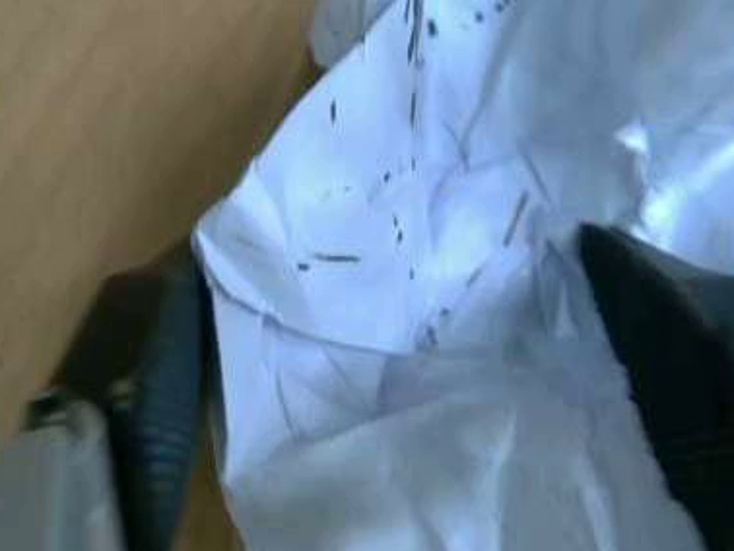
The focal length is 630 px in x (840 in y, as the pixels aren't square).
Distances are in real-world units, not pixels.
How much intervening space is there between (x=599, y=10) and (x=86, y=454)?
4.57 inches

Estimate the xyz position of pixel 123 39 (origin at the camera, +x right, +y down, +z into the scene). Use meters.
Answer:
(-0.060, -0.043, 0.150)

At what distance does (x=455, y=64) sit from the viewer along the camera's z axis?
0.454 ft

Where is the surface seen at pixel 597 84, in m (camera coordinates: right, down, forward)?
(0.049, -0.030, 0.135)

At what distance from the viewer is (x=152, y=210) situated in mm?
143

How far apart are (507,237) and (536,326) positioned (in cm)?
1.6

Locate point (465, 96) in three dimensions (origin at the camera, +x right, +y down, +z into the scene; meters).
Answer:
(0.022, -0.030, 0.140)

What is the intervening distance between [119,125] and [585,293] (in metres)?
0.11

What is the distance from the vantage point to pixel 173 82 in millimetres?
148

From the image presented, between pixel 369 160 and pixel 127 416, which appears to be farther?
pixel 369 160

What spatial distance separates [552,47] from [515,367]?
5.3cm

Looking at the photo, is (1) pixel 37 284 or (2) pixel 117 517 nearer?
(2) pixel 117 517

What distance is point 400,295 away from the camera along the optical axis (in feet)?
0.45

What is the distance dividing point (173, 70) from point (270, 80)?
24 mm

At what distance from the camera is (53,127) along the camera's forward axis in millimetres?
147

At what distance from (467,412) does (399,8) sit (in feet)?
0.21

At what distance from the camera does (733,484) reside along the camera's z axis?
95mm

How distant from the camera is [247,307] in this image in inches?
4.93

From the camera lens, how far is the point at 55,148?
14.5 centimetres

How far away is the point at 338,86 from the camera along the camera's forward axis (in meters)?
0.13

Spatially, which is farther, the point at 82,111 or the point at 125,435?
the point at 82,111
